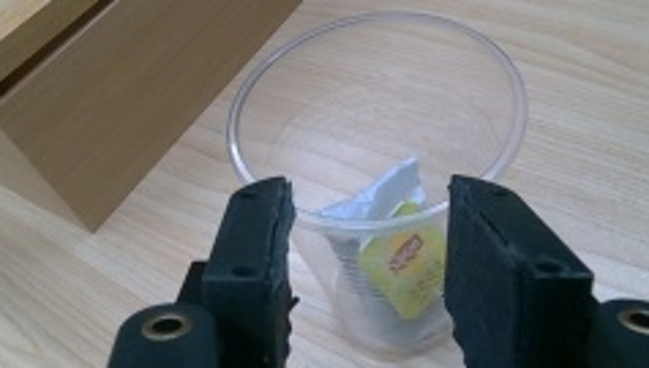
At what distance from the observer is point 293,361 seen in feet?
0.669

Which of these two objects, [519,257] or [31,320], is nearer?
[519,257]

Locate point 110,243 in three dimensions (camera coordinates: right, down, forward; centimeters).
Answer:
(-9.0, 2.5, 24.8)

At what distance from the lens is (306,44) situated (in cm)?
16.1

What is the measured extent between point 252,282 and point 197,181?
0.642 feet

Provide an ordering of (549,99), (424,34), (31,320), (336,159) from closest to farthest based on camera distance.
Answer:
(424,34), (336,159), (31,320), (549,99)

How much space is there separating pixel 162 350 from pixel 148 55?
205 millimetres

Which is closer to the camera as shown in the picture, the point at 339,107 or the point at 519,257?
the point at 519,257

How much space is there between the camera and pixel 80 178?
23.8cm

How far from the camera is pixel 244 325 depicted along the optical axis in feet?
0.240

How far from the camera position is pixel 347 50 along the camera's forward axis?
6.53 inches

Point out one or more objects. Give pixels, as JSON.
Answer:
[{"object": "tea bag", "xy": [402, 265]}]

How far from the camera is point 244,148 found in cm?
14.7

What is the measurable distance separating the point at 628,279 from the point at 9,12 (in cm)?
23.0

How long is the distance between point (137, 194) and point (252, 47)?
0.099 m

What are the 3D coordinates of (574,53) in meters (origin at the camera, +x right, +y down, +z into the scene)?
(0.114, -0.060, 0.270)

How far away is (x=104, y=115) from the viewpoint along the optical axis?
0.781 feet

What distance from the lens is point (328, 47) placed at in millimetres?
164
